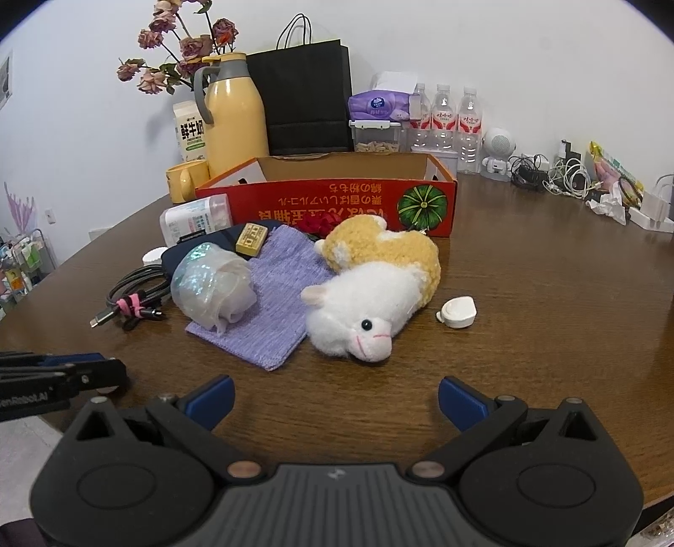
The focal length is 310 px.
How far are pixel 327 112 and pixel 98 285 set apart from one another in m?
0.58

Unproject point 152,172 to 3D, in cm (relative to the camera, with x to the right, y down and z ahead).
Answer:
(-65.0, -46.3, 89.2)

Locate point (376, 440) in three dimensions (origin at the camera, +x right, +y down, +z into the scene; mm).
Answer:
(21, 75, 159)

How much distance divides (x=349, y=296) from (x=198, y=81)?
1.855 ft

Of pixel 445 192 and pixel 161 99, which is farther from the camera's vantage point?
pixel 161 99

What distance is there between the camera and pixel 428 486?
52 mm

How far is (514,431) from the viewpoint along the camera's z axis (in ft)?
0.24

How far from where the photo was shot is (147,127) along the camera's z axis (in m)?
0.79

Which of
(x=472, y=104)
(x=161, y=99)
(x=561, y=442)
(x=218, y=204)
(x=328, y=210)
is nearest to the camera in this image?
(x=561, y=442)

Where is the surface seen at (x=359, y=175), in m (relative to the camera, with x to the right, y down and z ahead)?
(0.039, -0.237, 0.543)

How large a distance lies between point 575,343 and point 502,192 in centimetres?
46.8

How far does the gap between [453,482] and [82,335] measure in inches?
13.49

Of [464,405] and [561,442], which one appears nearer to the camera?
[561,442]

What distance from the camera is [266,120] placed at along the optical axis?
65.3 centimetres

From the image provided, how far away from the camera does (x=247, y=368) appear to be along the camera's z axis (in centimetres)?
20.7

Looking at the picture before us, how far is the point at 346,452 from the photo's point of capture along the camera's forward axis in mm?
154

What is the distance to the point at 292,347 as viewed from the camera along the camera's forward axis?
0.21 meters

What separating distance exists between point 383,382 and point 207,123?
0.62 metres

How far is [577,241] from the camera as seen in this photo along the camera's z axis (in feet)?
1.19

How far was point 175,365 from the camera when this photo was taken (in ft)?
0.69

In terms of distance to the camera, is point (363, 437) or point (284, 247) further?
point (284, 247)

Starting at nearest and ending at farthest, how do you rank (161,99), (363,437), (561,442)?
(561,442), (363,437), (161,99)

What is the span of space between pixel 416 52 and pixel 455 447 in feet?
2.77
